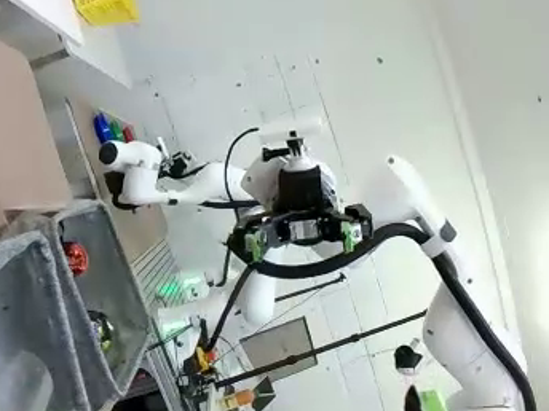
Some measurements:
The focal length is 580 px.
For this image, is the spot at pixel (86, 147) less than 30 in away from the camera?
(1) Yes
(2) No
(2) No

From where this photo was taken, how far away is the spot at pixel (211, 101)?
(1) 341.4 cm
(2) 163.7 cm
(1) 341.4 cm

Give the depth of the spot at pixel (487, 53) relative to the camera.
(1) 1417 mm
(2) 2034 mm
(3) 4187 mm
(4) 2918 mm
(4) 2918 mm

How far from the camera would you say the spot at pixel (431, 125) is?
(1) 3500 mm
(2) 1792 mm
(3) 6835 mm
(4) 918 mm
(1) 3500 mm

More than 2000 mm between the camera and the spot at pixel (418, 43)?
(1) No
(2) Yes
(2) Yes

